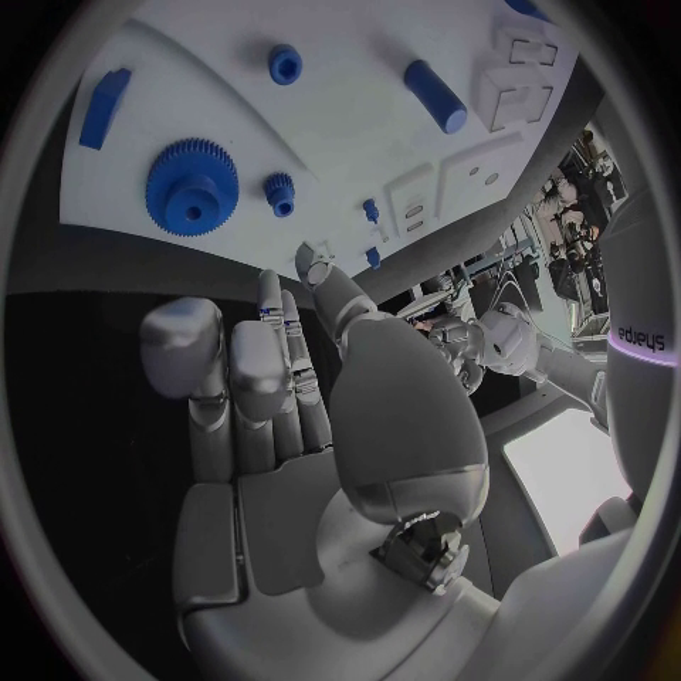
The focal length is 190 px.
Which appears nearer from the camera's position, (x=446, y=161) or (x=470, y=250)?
(x=446, y=161)

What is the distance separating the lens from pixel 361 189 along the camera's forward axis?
0.527ft

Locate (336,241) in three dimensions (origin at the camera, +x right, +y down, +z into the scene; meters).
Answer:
(0.003, -0.102, 0.234)

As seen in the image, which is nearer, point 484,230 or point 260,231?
point 260,231

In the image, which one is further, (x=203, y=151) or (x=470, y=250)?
(x=470, y=250)

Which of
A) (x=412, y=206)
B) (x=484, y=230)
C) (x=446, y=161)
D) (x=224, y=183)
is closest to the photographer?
(x=224, y=183)

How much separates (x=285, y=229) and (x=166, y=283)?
14.0 centimetres

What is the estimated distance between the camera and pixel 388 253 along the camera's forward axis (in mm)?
319

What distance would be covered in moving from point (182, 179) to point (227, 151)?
0.031 meters

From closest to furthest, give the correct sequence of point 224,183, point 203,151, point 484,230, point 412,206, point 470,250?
1. point 203,151
2. point 224,183
3. point 412,206
4. point 484,230
5. point 470,250

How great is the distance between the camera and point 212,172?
3.10 inches

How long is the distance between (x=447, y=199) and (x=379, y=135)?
0.495 feet

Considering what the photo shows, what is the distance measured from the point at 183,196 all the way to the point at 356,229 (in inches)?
7.55

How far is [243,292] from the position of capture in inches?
10.54

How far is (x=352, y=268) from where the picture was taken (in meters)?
0.332

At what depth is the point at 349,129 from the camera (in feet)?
0.315

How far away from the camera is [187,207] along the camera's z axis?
81mm

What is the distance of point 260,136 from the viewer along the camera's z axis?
0.277 feet

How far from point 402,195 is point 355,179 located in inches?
2.36

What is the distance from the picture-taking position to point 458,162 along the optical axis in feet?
0.454

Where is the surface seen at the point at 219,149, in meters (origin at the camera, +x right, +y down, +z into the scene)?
(-0.066, -0.087, 0.076)

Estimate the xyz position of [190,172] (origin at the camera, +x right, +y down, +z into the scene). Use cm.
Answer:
(-7.9, -7.4, 7.1)

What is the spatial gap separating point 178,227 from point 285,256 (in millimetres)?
138
